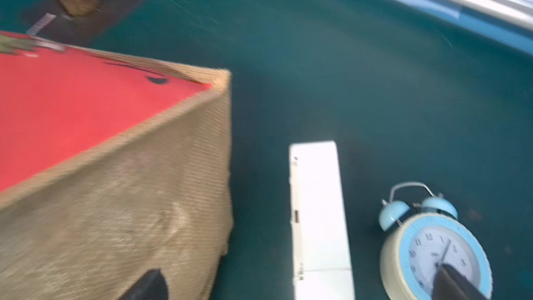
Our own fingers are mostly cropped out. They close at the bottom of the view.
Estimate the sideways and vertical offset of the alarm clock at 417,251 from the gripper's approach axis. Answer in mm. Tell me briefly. Go 118 millimeters right and 133 millimeters down.
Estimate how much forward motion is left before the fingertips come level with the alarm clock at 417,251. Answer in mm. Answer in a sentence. The approach depth from the fingertips to the alarm clock at 417,251 is about 139 millimeters.
